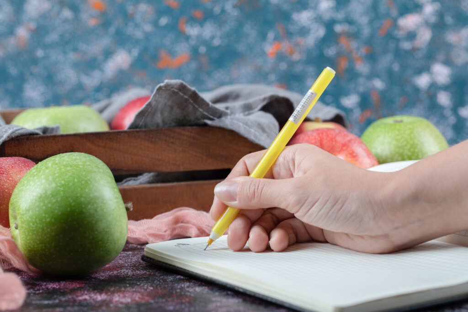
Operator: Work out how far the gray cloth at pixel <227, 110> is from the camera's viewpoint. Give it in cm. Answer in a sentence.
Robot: From where the picture was taken, the gray cloth at pixel <227, 110> is about 66.8 cm away.
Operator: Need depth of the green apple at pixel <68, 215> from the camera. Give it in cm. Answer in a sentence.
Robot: The camera sees the green apple at pixel <68, 215> at a depth of 42.8 cm.
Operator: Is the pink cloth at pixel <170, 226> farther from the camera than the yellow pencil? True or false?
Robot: True.
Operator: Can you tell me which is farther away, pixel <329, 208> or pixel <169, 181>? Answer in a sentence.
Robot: When pixel <329, 208> and pixel <169, 181> are compared by camera distance, the farther is pixel <169, 181>.
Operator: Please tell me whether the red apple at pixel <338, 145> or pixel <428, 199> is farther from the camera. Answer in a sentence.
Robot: As for the red apple at pixel <338, 145> and pixel <428, 199>, the farther away is the red apple at pixel <338, 145>.
